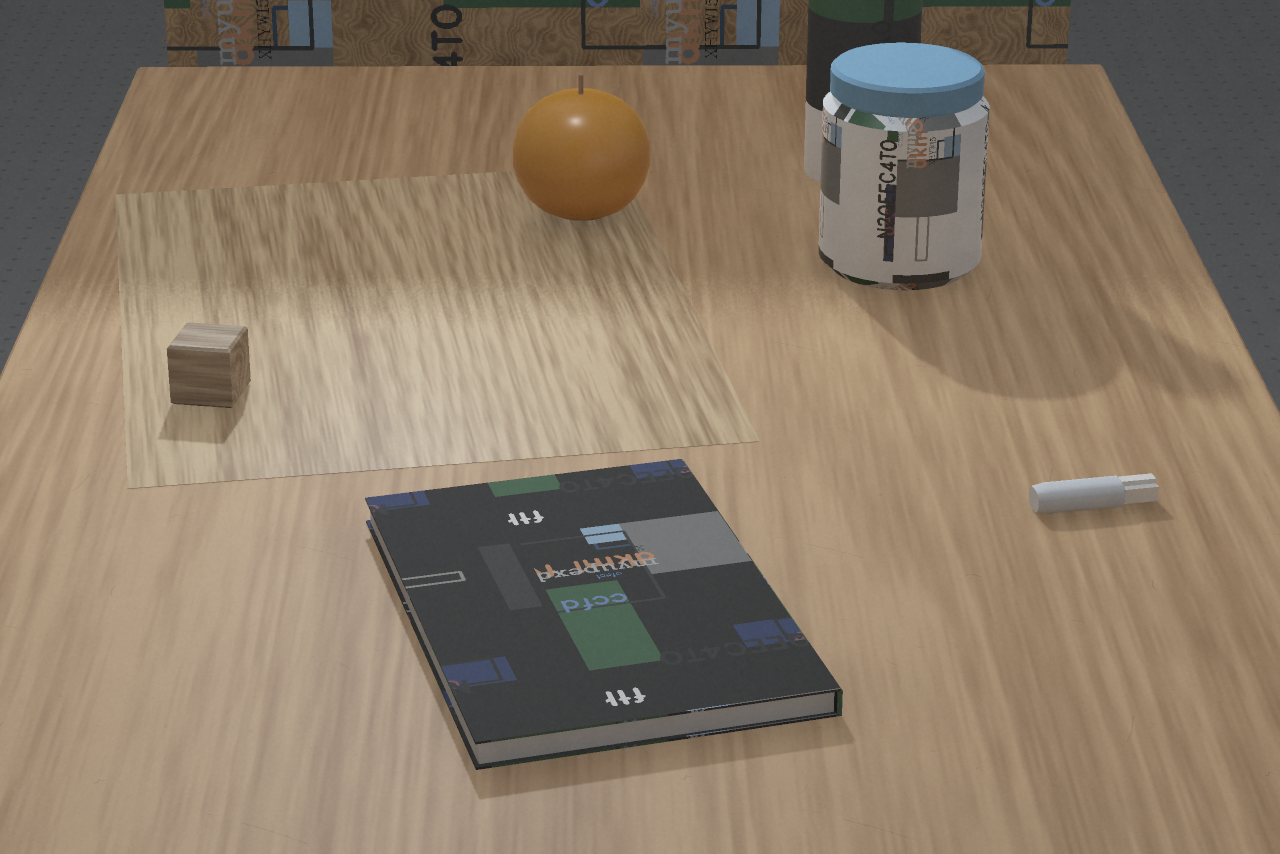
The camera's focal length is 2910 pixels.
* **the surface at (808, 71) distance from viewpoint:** 1.55 m.
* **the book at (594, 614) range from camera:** 1.10 m.
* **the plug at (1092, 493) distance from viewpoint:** 1.20 m.
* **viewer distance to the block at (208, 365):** 1.29 m.
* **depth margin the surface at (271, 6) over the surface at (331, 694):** 0.85 m.
